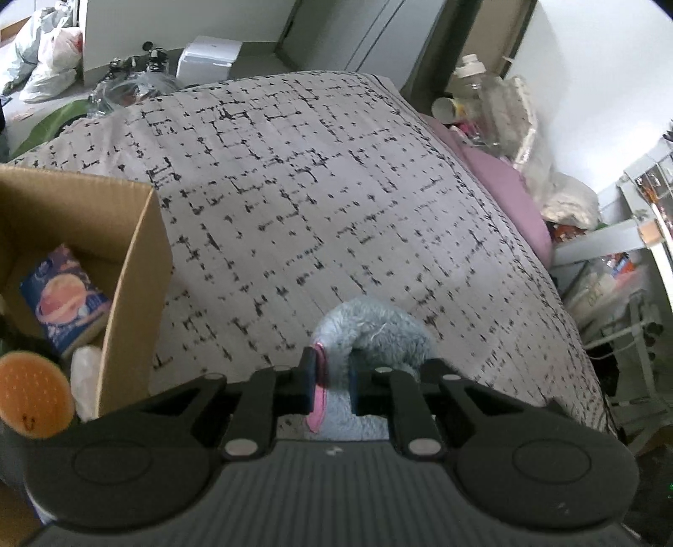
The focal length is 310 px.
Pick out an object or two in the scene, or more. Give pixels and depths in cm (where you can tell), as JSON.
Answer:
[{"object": "patterned bedspread", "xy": [316, 189], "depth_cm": 30.1}, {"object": "cardboard box", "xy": [139, 253], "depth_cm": 12.7}, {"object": "fluffy grey-blue plush toy", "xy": [379, 328], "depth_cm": 14.9}, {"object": "blue packet", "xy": [63, 295], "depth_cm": 14.5}, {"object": "pink pillow", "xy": [505, 194], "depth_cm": 47.7}, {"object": "orange burger-like squishy", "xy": [34, 391]}]

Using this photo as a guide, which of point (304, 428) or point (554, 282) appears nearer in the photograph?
point (304, 428)

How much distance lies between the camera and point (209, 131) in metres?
0.277

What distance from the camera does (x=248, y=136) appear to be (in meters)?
0.296

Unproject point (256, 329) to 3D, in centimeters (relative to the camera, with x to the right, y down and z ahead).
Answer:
(-5.6, 3.5, 22.3)

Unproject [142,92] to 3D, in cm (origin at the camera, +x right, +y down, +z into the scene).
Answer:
(-57.5, -56.8, 68.7)

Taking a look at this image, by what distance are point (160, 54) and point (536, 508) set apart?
127.6 centimetres

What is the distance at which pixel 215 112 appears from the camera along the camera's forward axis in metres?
0.285

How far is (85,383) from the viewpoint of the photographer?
0.128 m

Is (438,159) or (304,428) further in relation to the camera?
(438,159)

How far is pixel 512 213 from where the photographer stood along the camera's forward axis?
46.8 centimetres

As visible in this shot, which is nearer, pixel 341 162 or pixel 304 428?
pixel 304 428

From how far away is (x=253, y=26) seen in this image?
3.275 ft

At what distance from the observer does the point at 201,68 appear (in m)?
0.834

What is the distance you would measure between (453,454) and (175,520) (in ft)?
0.182

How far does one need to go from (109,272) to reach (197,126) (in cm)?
17.7

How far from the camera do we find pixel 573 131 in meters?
0.595

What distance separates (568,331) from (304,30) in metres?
1.445
